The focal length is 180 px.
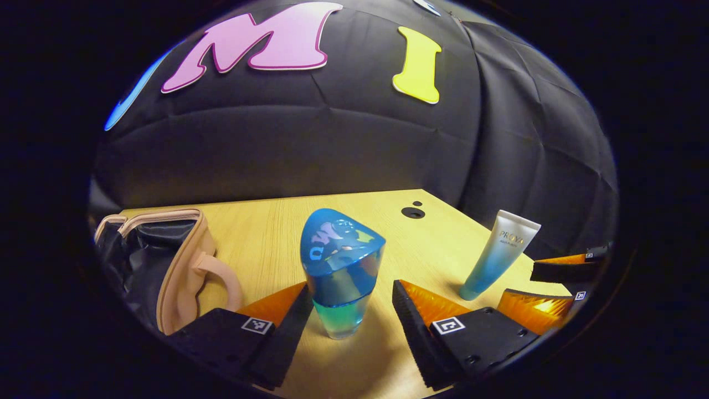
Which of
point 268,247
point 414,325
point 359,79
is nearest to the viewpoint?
point 414,325

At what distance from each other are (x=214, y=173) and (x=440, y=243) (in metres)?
0.486

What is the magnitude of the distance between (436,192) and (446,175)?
0.242ft

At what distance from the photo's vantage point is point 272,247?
25.0cm

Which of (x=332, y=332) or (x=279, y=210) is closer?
(x=332, y=332)

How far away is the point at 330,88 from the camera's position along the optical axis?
27.9cm

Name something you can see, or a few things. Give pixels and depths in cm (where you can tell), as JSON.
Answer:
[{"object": "blue bottle", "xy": [342, 271], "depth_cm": 6.5}, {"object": "suitcase", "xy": [165, 261]}]

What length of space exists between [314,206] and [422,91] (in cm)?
41.5

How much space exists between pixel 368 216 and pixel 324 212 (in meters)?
0.287

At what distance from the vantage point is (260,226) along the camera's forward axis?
0.300 m

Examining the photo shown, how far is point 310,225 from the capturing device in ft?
0.259

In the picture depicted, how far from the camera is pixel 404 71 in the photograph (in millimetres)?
296

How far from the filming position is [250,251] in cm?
23.3

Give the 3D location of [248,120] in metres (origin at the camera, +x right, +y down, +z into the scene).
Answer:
(-0.207, -0.179, 0.259)

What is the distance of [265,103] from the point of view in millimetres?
251

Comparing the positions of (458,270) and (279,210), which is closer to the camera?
(458,270)

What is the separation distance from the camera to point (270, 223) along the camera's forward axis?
1.030 ft

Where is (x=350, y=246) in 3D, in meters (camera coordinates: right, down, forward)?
(-0.003, 0.020, 0.069)
